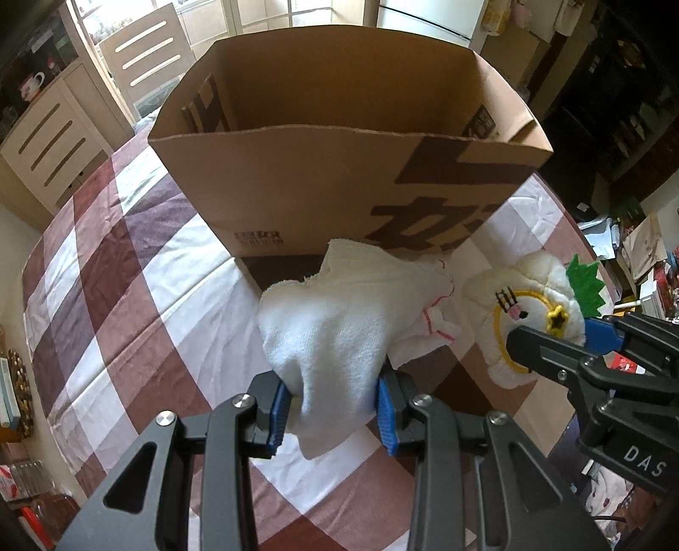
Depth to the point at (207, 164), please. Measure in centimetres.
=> 10.8 centimetres
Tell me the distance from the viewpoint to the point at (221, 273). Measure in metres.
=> 0.238 metres
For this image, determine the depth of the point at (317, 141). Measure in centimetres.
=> 9.8 centimetres
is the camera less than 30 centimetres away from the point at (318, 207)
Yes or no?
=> yes
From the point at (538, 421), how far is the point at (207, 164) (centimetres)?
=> 37.8 centimetres
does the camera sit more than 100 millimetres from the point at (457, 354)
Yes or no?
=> yes
